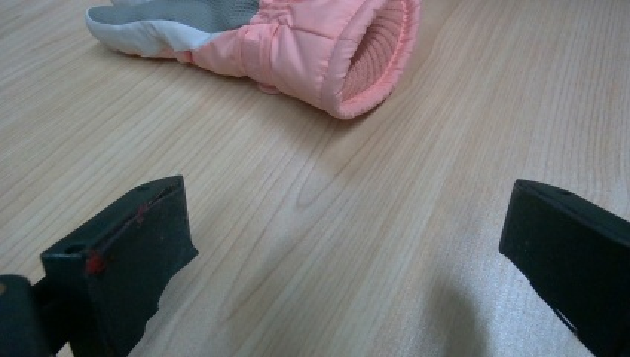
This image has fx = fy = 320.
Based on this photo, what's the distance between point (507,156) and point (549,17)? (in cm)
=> 12.1 cm or so.
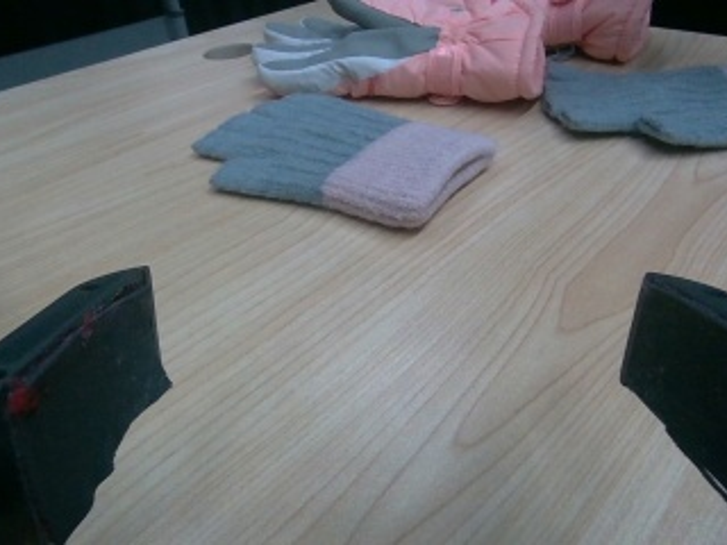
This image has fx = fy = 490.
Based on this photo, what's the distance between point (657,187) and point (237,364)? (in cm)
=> 20.7 cm or so.
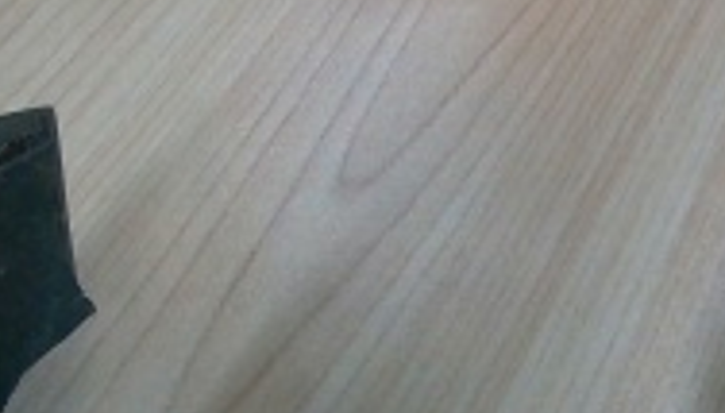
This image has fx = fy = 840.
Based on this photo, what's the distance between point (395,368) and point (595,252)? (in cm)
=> 3.3 cm or so.
